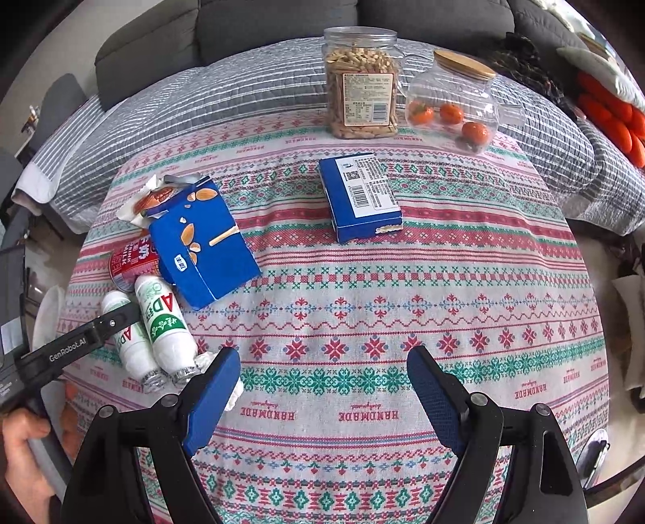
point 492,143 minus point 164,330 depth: 0.124 metres
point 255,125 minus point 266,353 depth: 0.139 metres
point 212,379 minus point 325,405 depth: -0.071 metres
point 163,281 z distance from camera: 0.186 metres
